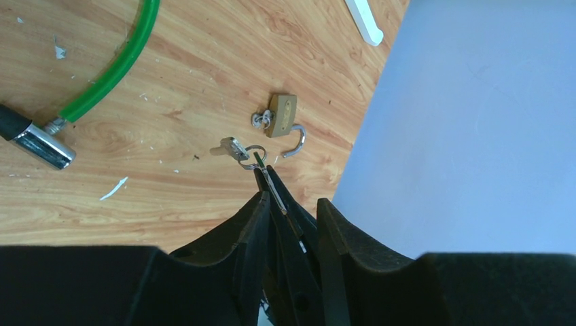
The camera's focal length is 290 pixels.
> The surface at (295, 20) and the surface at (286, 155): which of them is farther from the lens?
the surface at (286, 155)
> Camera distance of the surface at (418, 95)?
29.1 inches
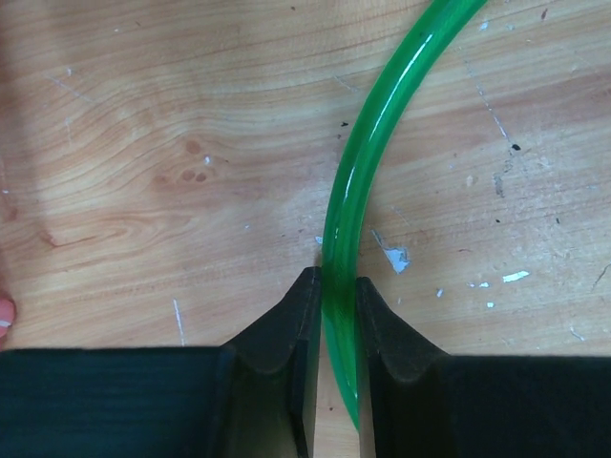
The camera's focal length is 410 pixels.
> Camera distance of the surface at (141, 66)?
6.1 inches
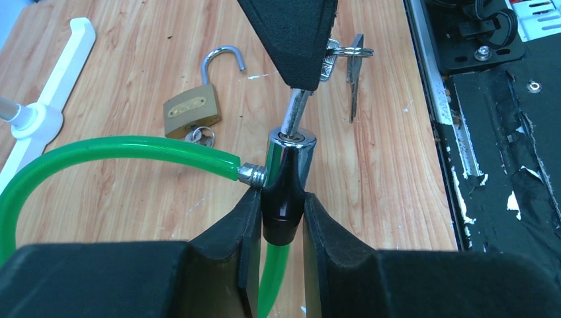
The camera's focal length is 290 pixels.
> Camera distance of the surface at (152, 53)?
16.2 inches
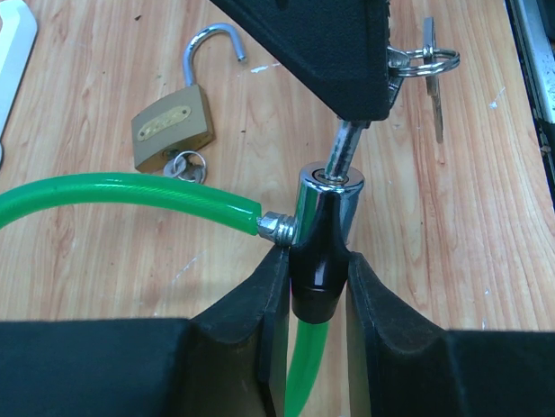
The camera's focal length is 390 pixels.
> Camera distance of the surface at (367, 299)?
3.7 inches
